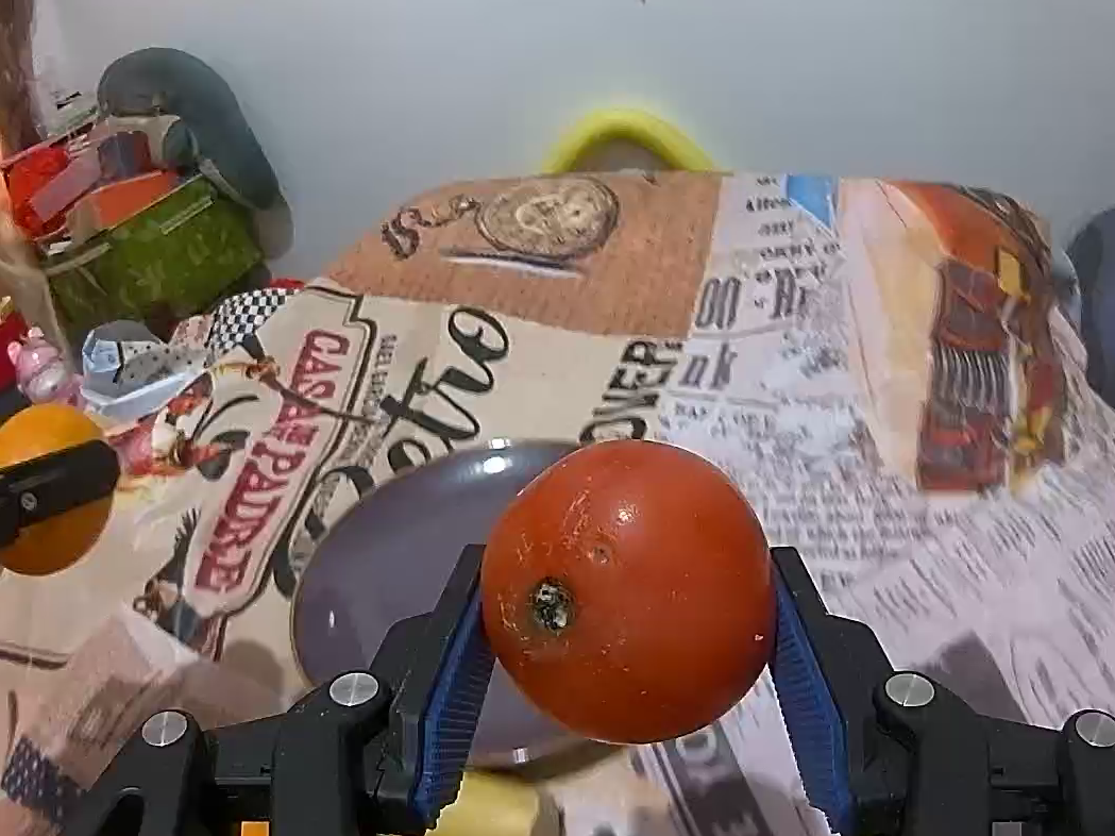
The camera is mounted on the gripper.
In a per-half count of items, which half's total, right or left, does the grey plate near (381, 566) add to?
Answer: left
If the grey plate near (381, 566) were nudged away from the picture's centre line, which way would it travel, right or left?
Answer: left
